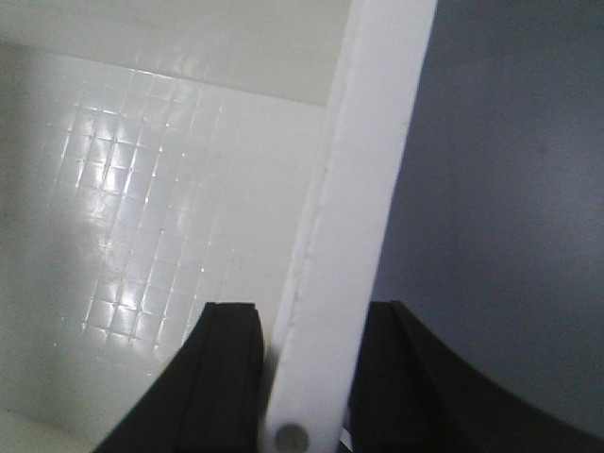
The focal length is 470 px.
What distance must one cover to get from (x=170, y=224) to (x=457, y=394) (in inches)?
11.89

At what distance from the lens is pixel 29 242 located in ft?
1.411

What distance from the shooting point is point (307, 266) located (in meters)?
0.084

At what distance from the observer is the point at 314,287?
84 millimetres

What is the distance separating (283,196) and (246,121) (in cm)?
6.4

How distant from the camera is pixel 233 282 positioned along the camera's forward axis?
0.345 metres

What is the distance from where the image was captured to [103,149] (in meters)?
0.377

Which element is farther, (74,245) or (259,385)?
(74,245)

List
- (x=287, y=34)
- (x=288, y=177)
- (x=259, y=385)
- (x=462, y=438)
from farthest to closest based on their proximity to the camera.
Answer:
(x=288, y=177) > (x=287, y=34) > (x=259, y=385) > (x=462, y=438)

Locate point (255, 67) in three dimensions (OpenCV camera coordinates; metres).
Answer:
(-0.028, -0.087, 0.283)

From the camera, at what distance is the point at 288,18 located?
0.216 meters

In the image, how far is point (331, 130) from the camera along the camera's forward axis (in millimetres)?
93

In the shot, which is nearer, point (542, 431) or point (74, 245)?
point (542, 431)

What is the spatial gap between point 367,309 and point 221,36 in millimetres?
214

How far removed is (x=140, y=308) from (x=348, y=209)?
1.011 ft

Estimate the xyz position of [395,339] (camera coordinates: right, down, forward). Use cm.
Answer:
(1.9, 2.6, 9.7)

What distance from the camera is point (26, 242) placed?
1.417ft

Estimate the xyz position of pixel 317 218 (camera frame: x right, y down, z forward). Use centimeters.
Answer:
(0.3, 0.1, 8.6)

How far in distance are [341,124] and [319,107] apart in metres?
0.273

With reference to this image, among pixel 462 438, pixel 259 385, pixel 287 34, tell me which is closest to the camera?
pixel 462 438

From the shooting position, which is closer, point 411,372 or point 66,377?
point 411,372

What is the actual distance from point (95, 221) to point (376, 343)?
0.339m

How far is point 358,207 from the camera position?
8.7cm
